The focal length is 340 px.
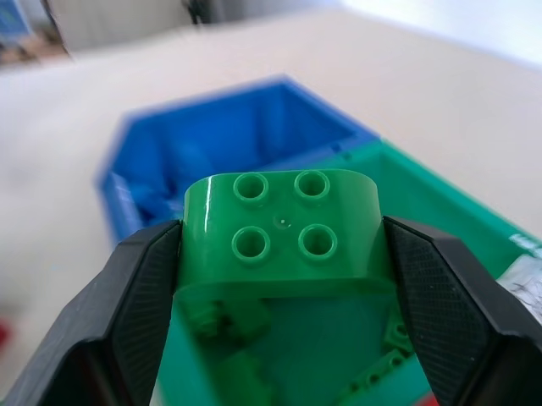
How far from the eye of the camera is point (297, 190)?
0.289 ft

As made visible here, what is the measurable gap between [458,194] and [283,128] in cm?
16.1

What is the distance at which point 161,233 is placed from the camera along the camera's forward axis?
0.282 feet

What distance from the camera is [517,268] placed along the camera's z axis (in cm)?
14.1

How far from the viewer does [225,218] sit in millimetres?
88

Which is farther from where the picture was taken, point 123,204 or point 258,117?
point 258,117

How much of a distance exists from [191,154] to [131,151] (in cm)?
4.8

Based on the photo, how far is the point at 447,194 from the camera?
0.172m

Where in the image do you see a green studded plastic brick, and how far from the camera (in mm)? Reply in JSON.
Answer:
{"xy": [284, 233], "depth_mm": 85}

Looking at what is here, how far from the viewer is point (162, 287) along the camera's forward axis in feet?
0.260

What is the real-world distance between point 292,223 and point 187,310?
0.109m

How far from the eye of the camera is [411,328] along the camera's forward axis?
7.8 centimetres

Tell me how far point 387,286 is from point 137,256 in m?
0.062

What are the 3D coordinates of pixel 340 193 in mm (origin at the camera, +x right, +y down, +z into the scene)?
(20, -2, 90)

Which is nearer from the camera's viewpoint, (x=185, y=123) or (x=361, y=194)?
(x=361, y=194)

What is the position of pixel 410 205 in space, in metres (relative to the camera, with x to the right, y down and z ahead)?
(0.083, 0.002, 0.192)

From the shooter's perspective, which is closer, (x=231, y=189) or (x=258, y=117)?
(x=231, y=189)

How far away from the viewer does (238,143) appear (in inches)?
11.56
